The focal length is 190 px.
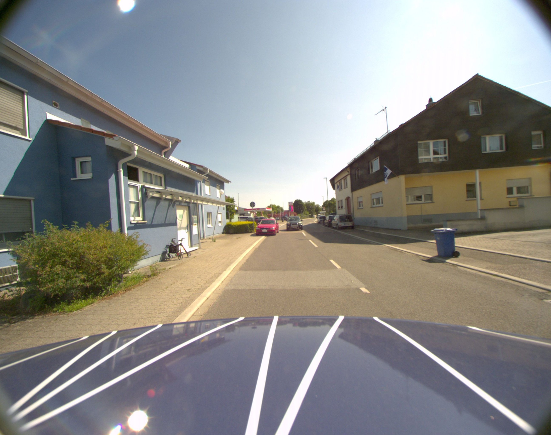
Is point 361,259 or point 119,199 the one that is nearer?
point 119,199

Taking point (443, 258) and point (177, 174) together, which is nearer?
point (443, 258)

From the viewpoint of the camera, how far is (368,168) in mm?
19458

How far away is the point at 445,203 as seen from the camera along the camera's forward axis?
1530cm

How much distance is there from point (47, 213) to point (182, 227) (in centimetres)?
441

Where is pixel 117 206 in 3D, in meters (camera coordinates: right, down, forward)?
(-4.67, -0.37, 5.67)

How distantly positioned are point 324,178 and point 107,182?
3408 centimetres

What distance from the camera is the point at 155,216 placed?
728 centimetres

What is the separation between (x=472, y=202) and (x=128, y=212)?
2176cm

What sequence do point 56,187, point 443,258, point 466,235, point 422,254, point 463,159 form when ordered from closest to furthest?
point 56,187 < point 443,258 < point 422,254 < point 466,235 < point 463,159

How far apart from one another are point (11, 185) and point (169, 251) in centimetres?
413

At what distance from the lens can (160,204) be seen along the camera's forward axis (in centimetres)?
756

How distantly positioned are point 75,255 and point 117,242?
3.49 ft

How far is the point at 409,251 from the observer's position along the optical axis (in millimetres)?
8290

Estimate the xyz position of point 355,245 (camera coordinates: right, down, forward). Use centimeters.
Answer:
(437, 141, 1064)

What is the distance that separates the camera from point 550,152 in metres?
13.6

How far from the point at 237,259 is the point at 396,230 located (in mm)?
13168

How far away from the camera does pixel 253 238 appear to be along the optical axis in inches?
603

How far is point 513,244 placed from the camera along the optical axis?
7.68 meters

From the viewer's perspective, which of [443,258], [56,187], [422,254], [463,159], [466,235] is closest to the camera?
[56,187]

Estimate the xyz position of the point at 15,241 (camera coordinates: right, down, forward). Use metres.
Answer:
(-6.35, 0.52, 4.70)

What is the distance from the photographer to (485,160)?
45.5 feet

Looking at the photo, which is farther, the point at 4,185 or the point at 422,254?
the point at 422,254
